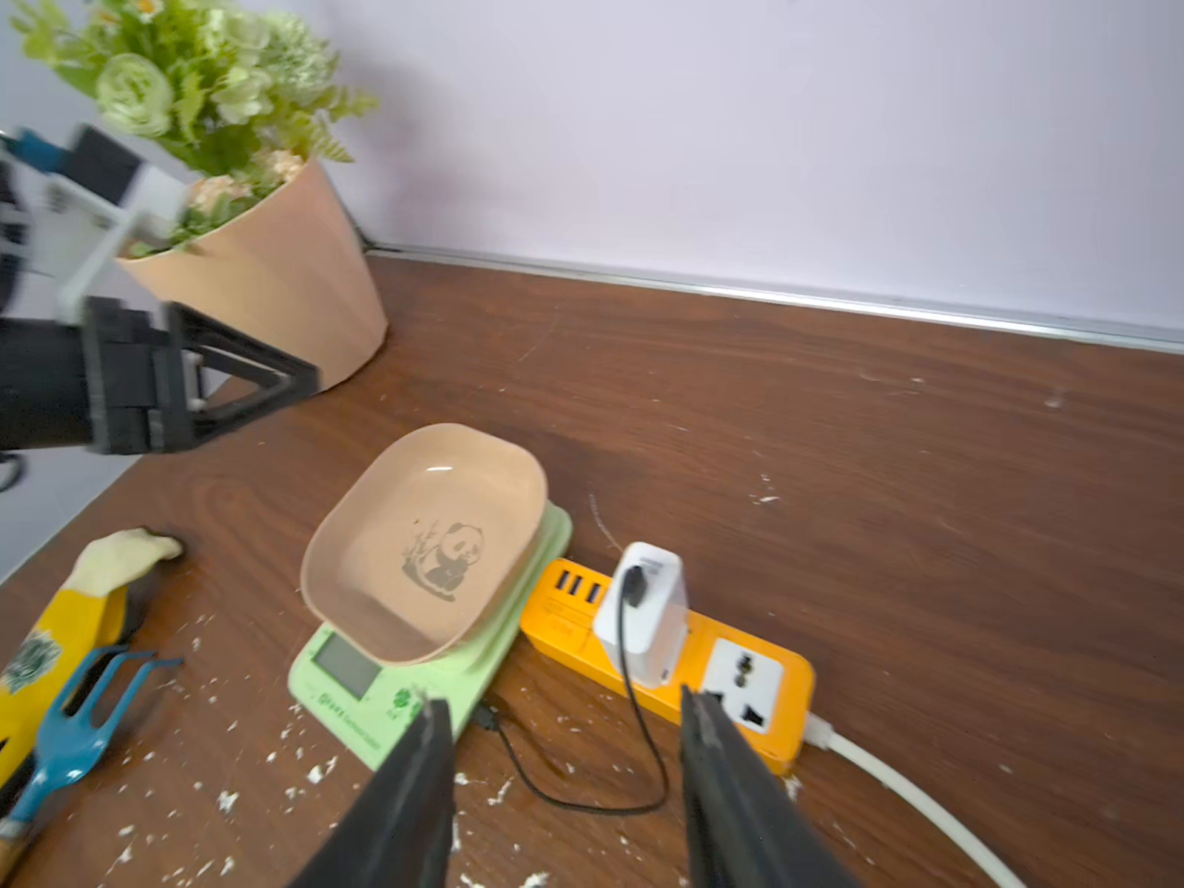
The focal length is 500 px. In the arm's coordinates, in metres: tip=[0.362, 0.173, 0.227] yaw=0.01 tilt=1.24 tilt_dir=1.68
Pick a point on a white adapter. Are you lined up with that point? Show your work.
White adapter: pixel (654, 618)
Spot straight below the gripper: (674, 868)
Offset right in the picture ~ 0.012 m (as if seen from straight overhead; perspective puts the point's pixel left of the landing spot)
Offset up in the picture ~ 0.078 m
Picture right, in the arm's axes = (cos(yaw), sin(yaw)) = (cos(0.01), sin(0.01)) = (1.000, 0.010)
Picture up, in the arm's axes = (-sin(yaw), cos(yaw)) = (-0.010, 1.000)
Move = offset right * picture right + offset up * picture up = 0.012 * (1.000, 0.010) + 0.078 * (-0.010, 1.000) = (0.011, 0.078) m
Goal = tip + move = (0.362, 0.173) + (0.011, 0.078) = (0.373, 0.251) m
Distance to move = sqrt(0.011**2 + 0.078**2) = 0.079 m
Lined up (within 0.02 m)? 0.079 >= 0.02, so no
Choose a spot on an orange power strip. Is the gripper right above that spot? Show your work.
Orange power strip: pixel (570, 590)
Spot straight below the gripper: (674, 868)
Offset right in the picture ~ -0.041 m
Offset up in the picture ~ 0.124 m
Picture right, in the arm's axes = (cos(yaw), sin(yaw)) = (cos(0.01), sin(0.01)) = (1.000, 0.010)
Picture up, in the arm's axes = (-sin(yaw), cos(yaw)) = (-0.010, 1.000)
Move = offset right * picture right + offset up * picture up = -0.041 * (1.000, 0.010) + 0.124 * (-0.010, 1.000) = (-0.042, 0.124) m
Goal = tip + move = (0.362, 0.173) + (-0.042, 0.124) = (0.320, 0.297) m
Distance to move = sqrt((-0.042)**2 + 0.124**2) = 0.131 m
Lined up (within 0.02 m)? 0.131 >= 0.02, so no
